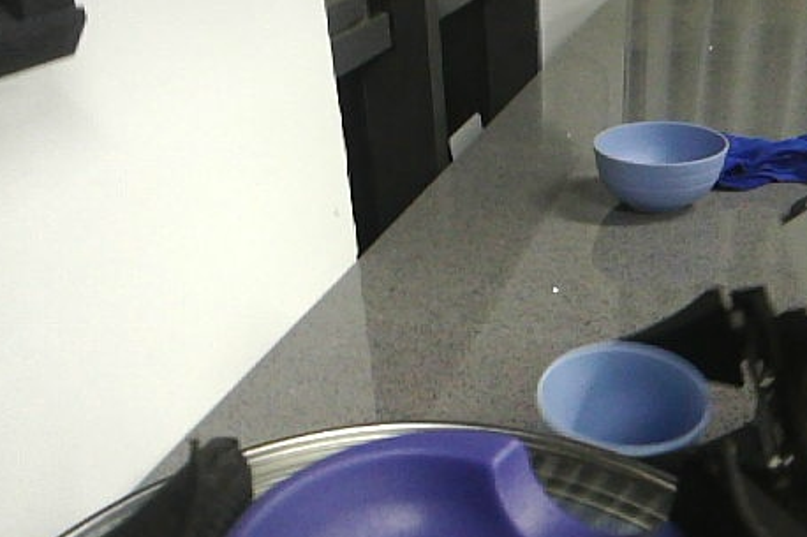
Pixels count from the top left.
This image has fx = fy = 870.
If this photo were cut into a left photo and a right photo, which one, left or right, would the blue cloth @ (806, 159) mostly be missing from?
A. left
B. right
A. left
If something struck the blue bowl @ (684, 150) on its left as seen in the photo, would the blue bowl @ (684, 150) move toward the edge or the middle of the frame?
A. the middle
B. the edge
B. the edge
Suppose you trimmed away the left half of the picture. Would most of the blue bowl @ (684, 150) remain?
A. yes
B. no
A. yes
